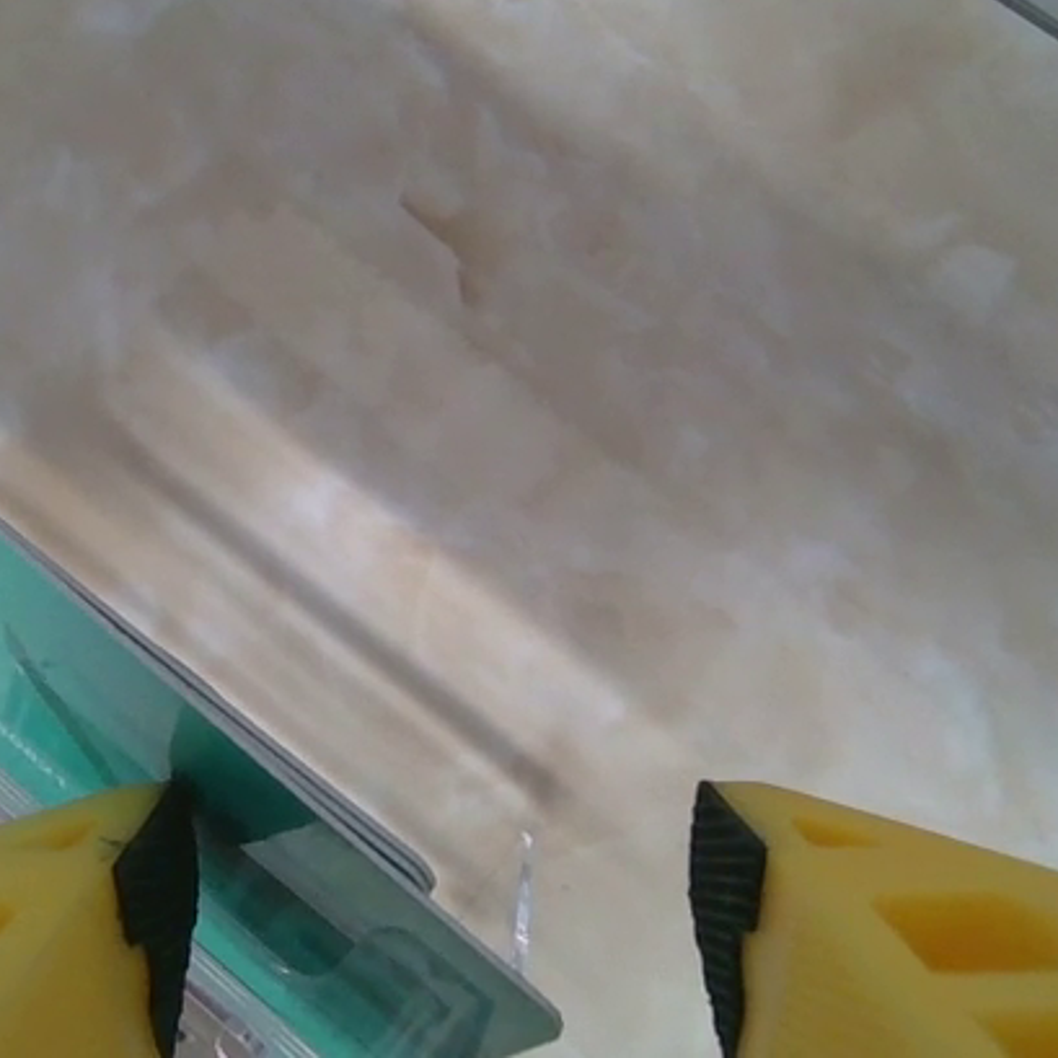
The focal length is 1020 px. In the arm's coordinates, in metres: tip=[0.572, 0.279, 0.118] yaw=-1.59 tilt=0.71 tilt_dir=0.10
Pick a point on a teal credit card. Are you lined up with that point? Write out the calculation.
Teal credit card: at (16, 671)
Going straight down, the gripper lands at: (447, 832)
Offset right in the image: about -0.039 m
Offset up in the image: about 0.014 m
Image right, in the arm's axes = (cos(yaw), sin(yaw)) = (cos(-1.59), sin(-1.59)) = (-0.019, -1.000)
Image up, in the arm's axes = (-sin(yaw), cos(yaw)) = (1.000, -0.019)
Move = offset right * image right + offset up * image up = -0.039 * (-0.019, -1.000) + 0.014 * (1.000, -0.019) = (0.015, 0.039) m
New position = tip + move = (0.572, 0.279) + (0.015, 0.039) = (0.587, 0.318) m
Distance to move = sqrt(0.015^2 + 0.039^2) = 0.042 m
Lined up (within 0.02 m)? 0.042 >= 0.02, so no
